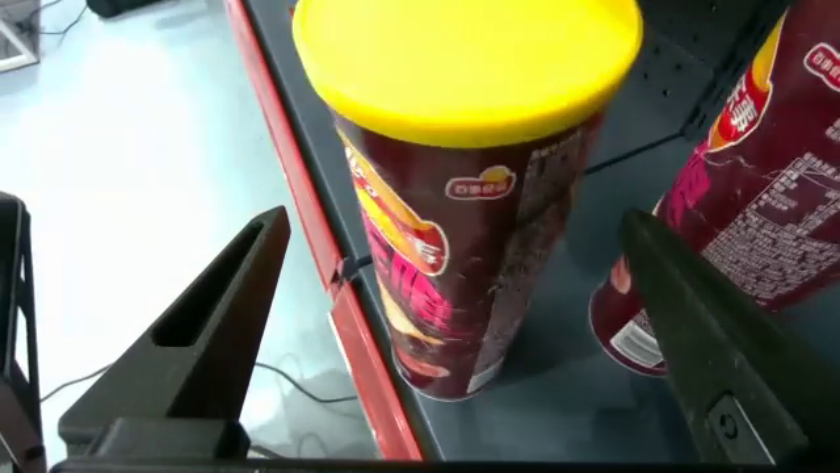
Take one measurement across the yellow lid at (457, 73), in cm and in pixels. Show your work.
Actual size ≈ 5.4 cm
Edges: (307, 73), (624, 73)
Size in pixels = 624 - 307 = 317 px
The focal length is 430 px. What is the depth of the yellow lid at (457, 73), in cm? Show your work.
Distance from the camera = focal length * actual size / size in pixels = 430 * 5.4 / 317 = 7.3 cm
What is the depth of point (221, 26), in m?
1.904
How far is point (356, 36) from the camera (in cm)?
7.9
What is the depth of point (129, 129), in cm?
162.3
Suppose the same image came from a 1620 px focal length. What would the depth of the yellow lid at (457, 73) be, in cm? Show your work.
Distance from the camera = focal length * actual size / size in pixels = 1620 * 5.4 / 317 = 27.6 cm
